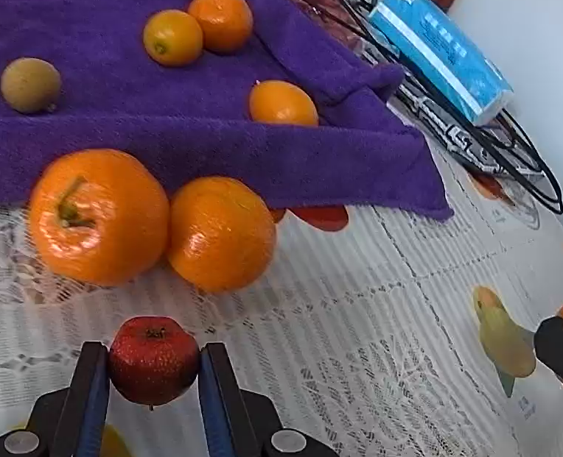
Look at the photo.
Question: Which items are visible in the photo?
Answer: Orange fruits, a red fruit, a brownish round fruit, a purple cloth, a blue packet, black cables and gripper jaws.

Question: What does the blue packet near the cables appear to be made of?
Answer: It appears to be made of thin, glossy plastic.

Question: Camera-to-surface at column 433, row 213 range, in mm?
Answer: 277 millimetres.

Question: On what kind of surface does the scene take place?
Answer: The scene takes place on a surface covered with a whitish, lace-patterned covering printed with fruit.

